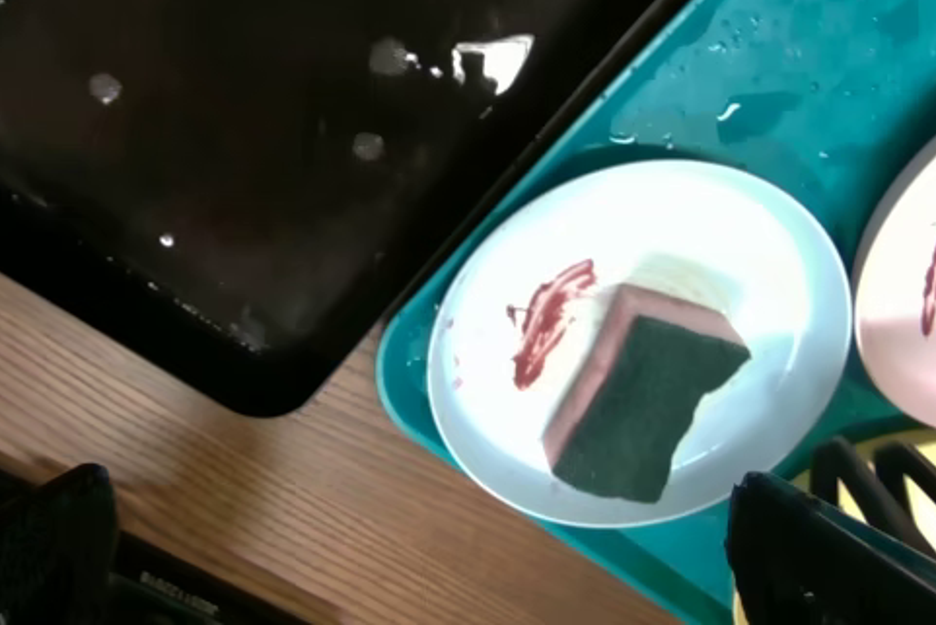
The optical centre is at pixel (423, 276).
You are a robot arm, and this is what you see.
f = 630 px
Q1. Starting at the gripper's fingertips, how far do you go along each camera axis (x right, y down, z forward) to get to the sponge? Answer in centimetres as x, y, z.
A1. (10.4, -0.1, 17.0)

